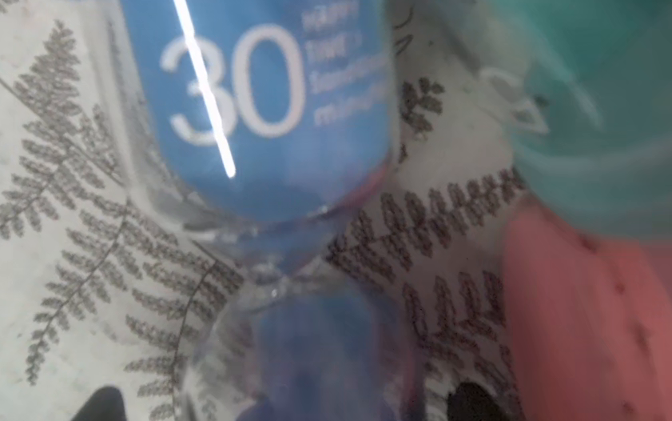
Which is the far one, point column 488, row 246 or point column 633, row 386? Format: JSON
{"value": "point column 488, row 246"}
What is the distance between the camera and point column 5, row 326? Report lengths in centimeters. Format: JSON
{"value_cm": 11.0}
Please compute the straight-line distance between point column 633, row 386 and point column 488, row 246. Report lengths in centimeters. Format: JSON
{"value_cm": 3.9}
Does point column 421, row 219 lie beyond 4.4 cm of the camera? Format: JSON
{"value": true}
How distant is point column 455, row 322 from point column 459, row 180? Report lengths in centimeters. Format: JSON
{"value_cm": 2.8}
